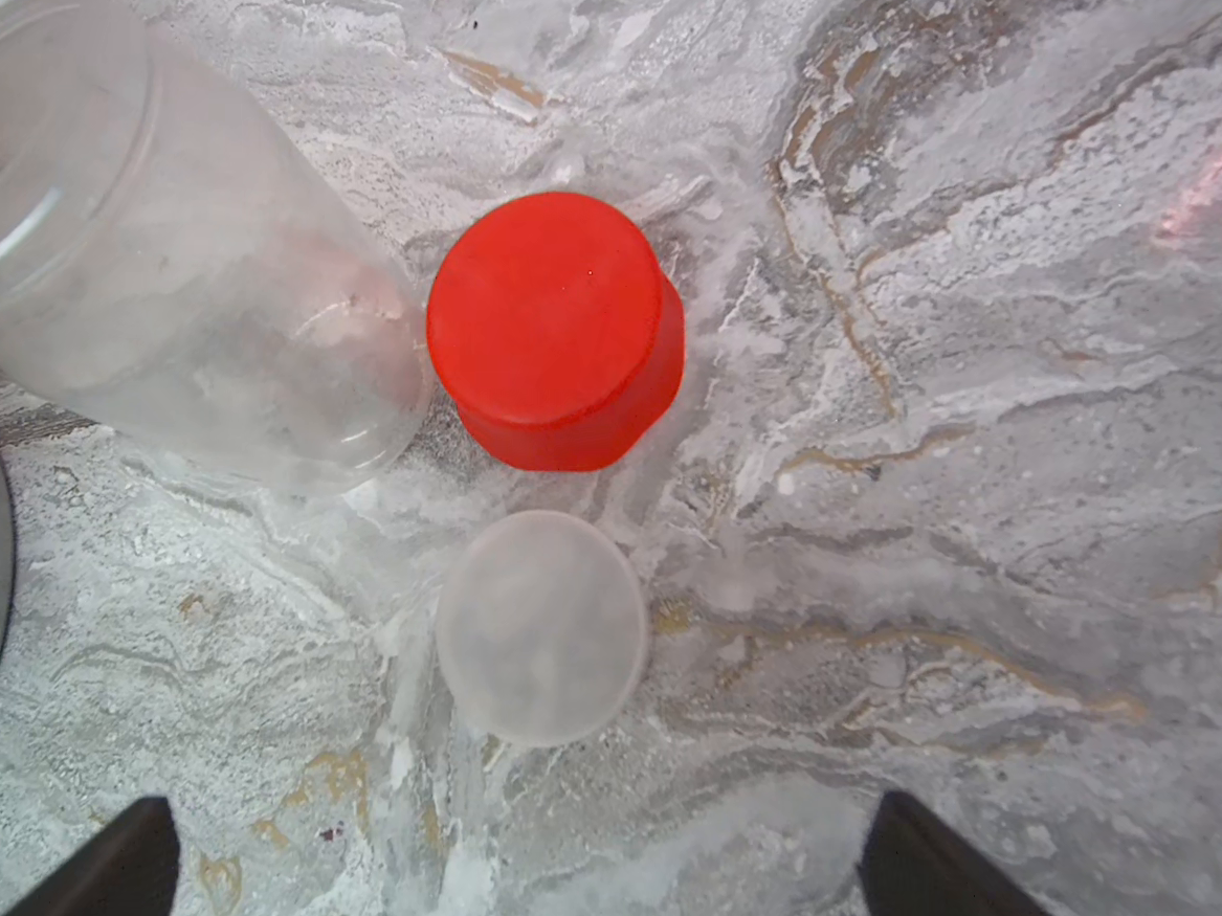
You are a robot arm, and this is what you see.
The breadth of the red lid is about 0.062 meters.
Looking through the camera, the small jar located at x=39, y=174 is about 0.107 meters away.
